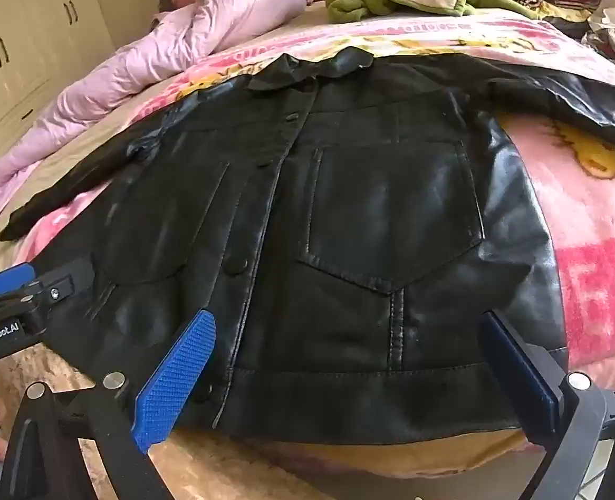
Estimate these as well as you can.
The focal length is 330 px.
How far is the point at x=377, y=105 from me, looking through this camera?
Answer:
35.5 centimeters
How far is the point at x=305, y=321 from me, looking through this camera?
Answer:
20.3 centimeters
How far is the point at x=421, y=133 from me, looking through this camera?
Answer:
29.3 centimeters
